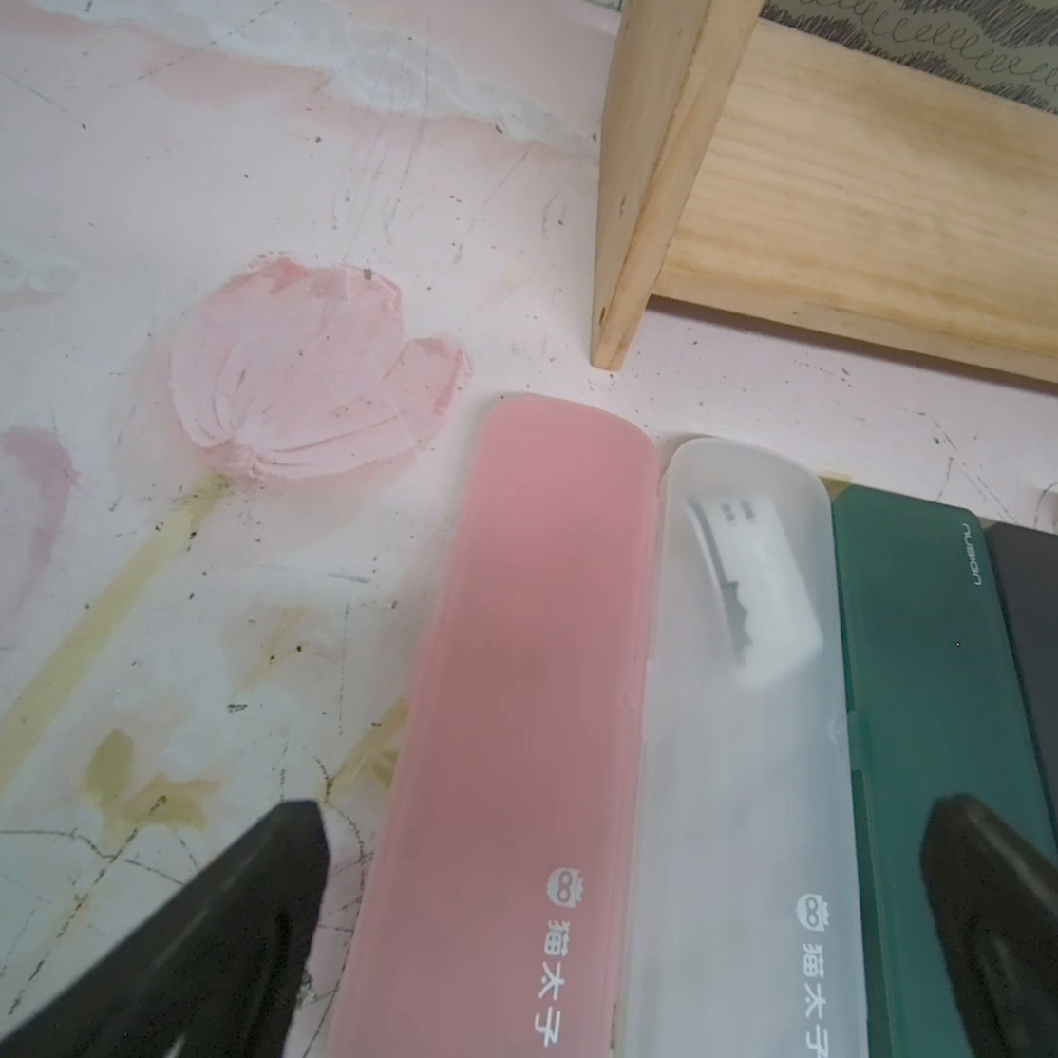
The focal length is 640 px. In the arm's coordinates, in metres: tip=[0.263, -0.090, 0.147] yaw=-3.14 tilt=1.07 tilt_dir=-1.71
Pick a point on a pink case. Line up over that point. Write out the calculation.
Pink case: at (488, 941)
Where the gripper would land: (528, 876)
Offset right in the image ≈ -0.010 m
Offset up in the image ≈ -0.015 m
Image right, in the arm's axes = (cos(yaw), sin(yaw)) = (cos(-3.14), sin(-3.14)) = (-1.000, -0.002)
Image up, in the arm's axes = (-sin(yaw), cos(yaw)) = (0.002, -1.000)
Move = offset right × image right + offset up × image up = -0.010 × (-1.000, -0.002) + (-0.015) × (0.002, -1.000) = (0.010, 0.015) m
New position = tip + move = (0.263, -0.090) + (0.010, 0.015) = (0.273, -0.075) m
Distance to move = √(0.010² + 0.015²) = 0.018 m
Lined up to begin with (within 0.02 m)? 0.018 < 0.02, so yes
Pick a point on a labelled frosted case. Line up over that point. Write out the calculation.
Labelled frosted case: at (747, 965)
Where the gripper would land: (528, 876)
Offset right in the image ≈ 0.075 m
Offset up in the image ≈ -0.022 m
Image right, in the arm's axes = (cos(yaw), sin(yaw)) = (cos(-3.14), sin(-3.14)) = (-1.000, -0.002)
Image up, in the arm's axes = (-sin(yaw), cos(yaw)) = (0.002, -1.000)
Move = offset right × image right + offset up × image up = 0.075 × (-1.000, -0.002) + (-0.022) × (0.002, -1.000) = (-0.075, 0.022) m
New position = tip + move = (0.263, -0.090) + (-0.075, 0.022) = (0.188, -0.068) m
Distance to move = √((-0.075)² + 0.022²) = 0.078 m
Lined up to begin with (within 0.02 m)? 0.078 ≥ 0.02, so no
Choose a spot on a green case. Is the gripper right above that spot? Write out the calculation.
Green case: at (937, 715)
Where the gripper would land: (528, 876)
Offset right in the image ≈ 0.153 m
Offset up in the image ≈ 0.052 m
Image right, in the arm's axes = (cos(yaw), sin(yaw)) = (cos(-3.14), sin(-3.14)) = (-1.000, -0.002)
Image up, in the arm's axes = (-sin(yaw), cos(yaw)) = (0.002, -1.000)
Move = offset right × image right + offset up × image up = 0.153 × (-1.000, -0.002) + 0.052 × (0.002, -1.000) = (-0.153, -0.052) m
New position = tip + move = (0.263, -0.090) + (-0.153, -0.052) = (0.110, -0.142) m
Distance to move = √((-0.153)² + (-0.052)²) = 0.162 m
Lined up (within 0.02 m)? 0.162 ≥ 0.02, so no
